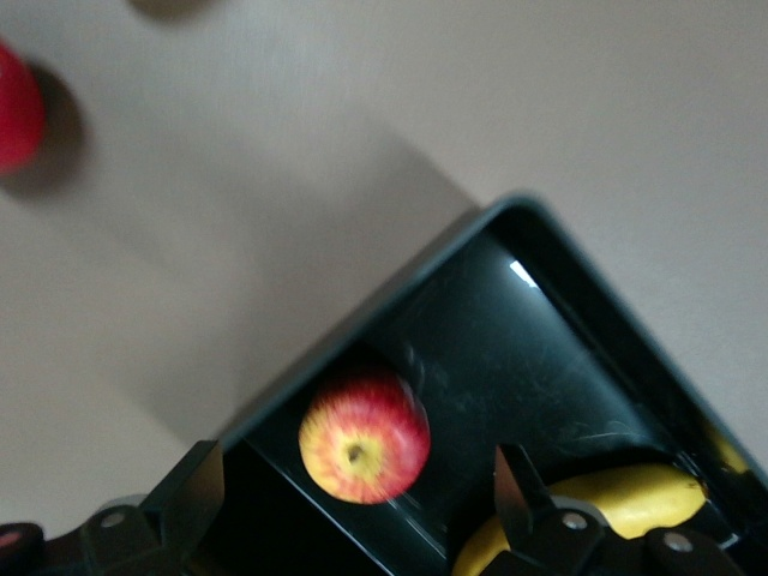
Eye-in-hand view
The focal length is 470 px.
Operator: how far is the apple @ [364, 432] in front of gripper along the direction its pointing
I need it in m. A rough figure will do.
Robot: 0.07 m
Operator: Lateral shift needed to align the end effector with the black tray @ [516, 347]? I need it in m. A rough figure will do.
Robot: 0.09 m right
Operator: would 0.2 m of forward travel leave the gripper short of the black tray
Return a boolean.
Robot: False
